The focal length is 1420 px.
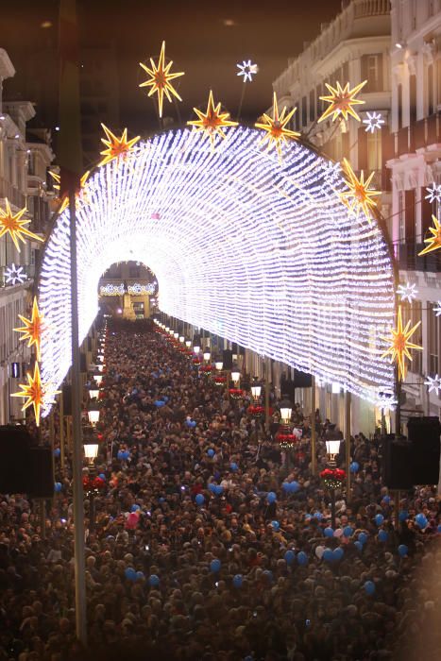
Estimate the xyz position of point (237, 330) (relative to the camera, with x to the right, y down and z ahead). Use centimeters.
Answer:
(62, -2, 5212)

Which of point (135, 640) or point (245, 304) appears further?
point (245, 304)

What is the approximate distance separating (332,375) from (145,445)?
4.51 m

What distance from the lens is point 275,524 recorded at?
21016 mm

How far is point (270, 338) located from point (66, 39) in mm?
27132

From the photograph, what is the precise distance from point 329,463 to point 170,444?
7.78 m

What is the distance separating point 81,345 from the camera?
56.5 metres

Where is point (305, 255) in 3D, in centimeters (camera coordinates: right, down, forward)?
(215, -190, 3581)

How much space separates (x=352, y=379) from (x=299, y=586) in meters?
14.1

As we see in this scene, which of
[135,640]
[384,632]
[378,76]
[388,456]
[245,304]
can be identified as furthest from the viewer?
[245,304]

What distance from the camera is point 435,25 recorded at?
30203mm

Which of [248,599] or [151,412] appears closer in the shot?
[248,599]

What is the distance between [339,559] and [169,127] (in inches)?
316

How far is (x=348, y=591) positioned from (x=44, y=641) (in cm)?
354

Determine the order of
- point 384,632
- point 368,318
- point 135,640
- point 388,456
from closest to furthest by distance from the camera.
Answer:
1. point 135,640
2. point 384,632
3. point 388,456
4. point 368,318

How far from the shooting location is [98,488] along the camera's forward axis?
21.9 m

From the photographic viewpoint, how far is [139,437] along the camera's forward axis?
109 ft

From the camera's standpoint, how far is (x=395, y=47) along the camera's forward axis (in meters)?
34.5

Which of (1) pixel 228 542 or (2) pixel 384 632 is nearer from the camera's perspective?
(2) pixel 384 632

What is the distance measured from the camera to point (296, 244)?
120 feet

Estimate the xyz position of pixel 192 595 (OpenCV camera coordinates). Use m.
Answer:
(-0.31, 2.93, 15.67)

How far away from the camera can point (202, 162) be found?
110 ft

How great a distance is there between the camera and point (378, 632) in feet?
47.1
